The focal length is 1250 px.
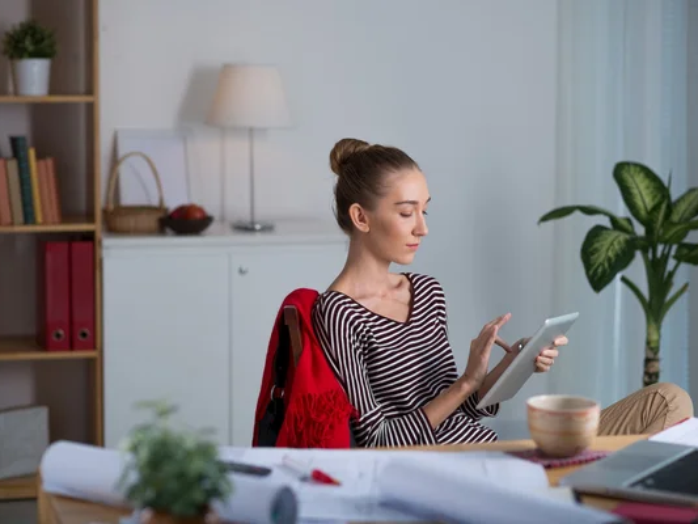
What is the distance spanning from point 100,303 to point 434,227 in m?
1.32

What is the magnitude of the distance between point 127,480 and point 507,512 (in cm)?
47

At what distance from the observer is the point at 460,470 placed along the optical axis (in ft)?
5.61

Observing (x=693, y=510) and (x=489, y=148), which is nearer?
(x=693, y=510)

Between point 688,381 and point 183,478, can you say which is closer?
point 183,478

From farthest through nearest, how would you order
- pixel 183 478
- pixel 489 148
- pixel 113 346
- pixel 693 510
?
pixel 489 148 → pixel 113 346 → pixel 693 510 → pixel 183 478

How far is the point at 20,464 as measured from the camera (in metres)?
4.03

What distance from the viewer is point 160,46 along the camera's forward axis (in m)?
4.26

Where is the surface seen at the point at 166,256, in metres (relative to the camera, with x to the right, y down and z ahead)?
(-0.57, -0.02, 3.93)

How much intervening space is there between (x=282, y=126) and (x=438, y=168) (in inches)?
29.1

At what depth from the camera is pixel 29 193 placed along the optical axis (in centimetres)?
393

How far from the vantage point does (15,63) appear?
12.8 feet

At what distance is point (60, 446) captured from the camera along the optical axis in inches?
68.2

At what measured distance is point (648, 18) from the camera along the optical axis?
14.7ft

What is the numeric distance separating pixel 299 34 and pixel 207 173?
586 millimetres

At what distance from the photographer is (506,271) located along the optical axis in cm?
469

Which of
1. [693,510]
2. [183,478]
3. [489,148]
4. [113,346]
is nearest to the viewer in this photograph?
[183,478]

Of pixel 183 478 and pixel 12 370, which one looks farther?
pixel 12 370

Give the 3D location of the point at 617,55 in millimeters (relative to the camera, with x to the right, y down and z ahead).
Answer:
(979, -752, 4546)

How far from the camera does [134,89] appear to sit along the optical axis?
4253 millimetres

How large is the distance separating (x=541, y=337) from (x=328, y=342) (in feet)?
1.57

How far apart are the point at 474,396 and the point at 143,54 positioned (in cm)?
223

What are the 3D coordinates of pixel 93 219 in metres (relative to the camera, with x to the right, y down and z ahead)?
(-0.81, -0.14, 3.97)
